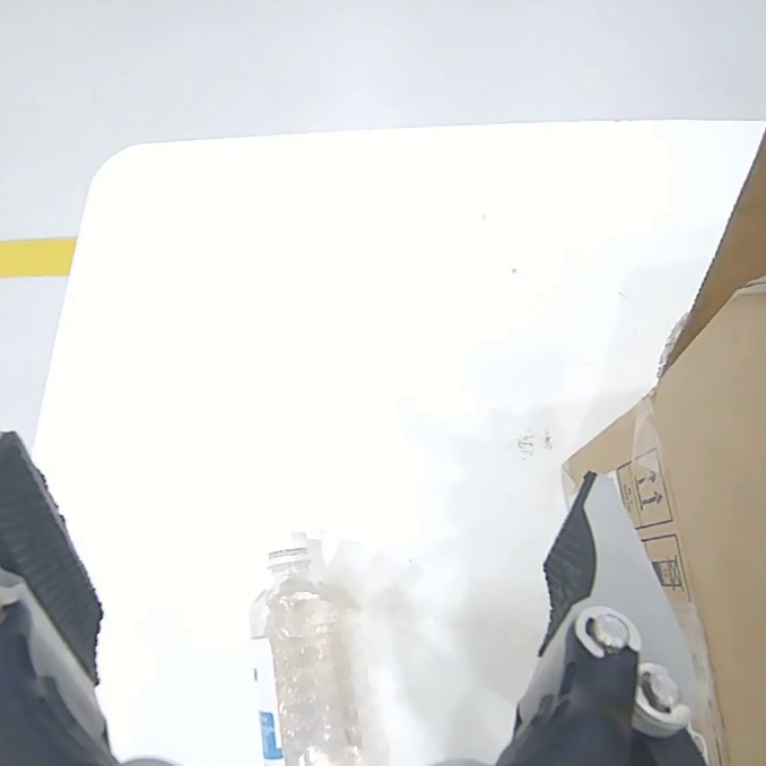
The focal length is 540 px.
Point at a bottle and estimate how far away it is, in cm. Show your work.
Location: (320, 727)
Edges: (274, 673), (353, 663)
Size in pixels = sqrt((353 - 274)^2 + (673 - 663)^2) = 80 px
Physical size ≈ 5.5 cm
Depth = focal length * physical size / size in pixels = 540 * 5.5 / 80 = 37.1 cm
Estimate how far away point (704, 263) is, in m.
0.395
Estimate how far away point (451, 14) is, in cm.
122.3
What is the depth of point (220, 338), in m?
0.452
